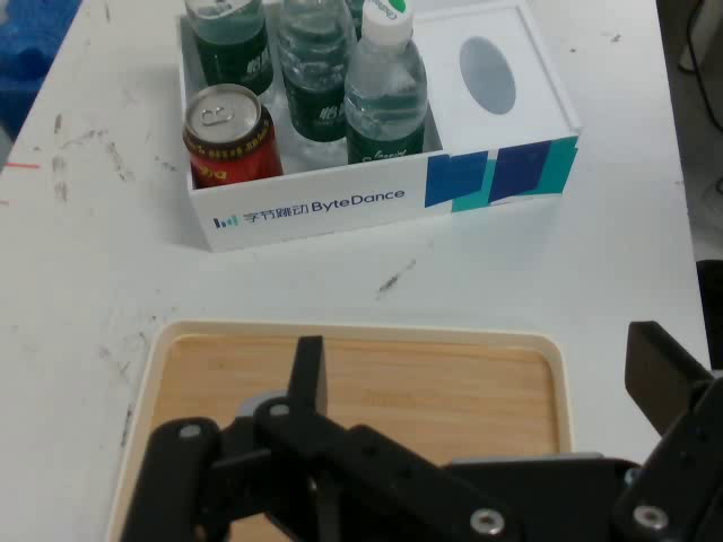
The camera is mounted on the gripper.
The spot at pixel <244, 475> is 0.346 m above the table.
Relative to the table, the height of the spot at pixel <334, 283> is 0.000 m.
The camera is 0.473 m above the table.
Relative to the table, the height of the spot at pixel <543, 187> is 0.015 m.
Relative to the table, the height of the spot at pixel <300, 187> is 0.068 m.
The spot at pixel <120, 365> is 0.000 m above the table.
